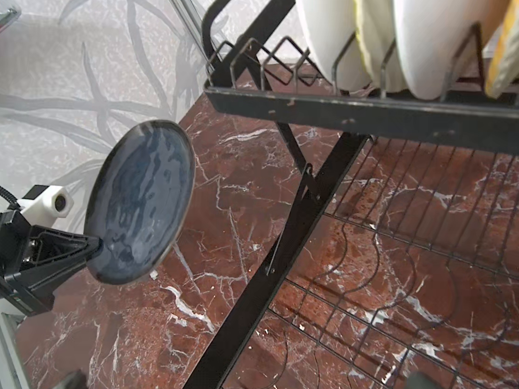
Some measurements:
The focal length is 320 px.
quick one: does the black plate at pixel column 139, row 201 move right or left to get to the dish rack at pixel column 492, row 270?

right

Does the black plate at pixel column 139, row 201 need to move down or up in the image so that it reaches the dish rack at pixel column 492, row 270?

down

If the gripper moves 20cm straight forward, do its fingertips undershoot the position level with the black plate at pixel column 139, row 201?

Yes

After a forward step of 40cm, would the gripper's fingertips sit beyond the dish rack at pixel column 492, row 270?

Yes

